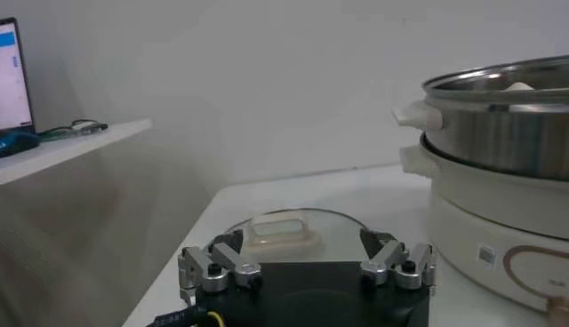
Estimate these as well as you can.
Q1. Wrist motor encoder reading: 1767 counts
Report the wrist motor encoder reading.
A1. 1767 counts

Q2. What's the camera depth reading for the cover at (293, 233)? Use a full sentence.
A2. The distance from the camera to the cover at (293, 233) comes out to 16.6 inches.

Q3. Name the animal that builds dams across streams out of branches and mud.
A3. The beaver

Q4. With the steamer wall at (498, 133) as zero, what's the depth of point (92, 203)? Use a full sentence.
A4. The distance from the camera to point (92, 203) minus the distance to the steamer wall at (498, 133) comes out to 22.3 inches.

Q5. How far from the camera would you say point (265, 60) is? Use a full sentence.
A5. In this image, the depth of point (265, 60) is roughly 26.2 inches.

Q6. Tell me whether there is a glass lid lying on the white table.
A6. Yes, there is.

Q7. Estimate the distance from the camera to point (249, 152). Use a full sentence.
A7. The image puts point (249, 152) at a depth of 29.2 inches.

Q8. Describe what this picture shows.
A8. A robot gripper faces a white table holding a glass lid and a pot with a metal steamer on top, with part of a screen on a shelf to the left.

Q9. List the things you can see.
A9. A gripper, a glass lid, a pot with a metal steamer, a white table, a shelf, part of a screen and some cables.

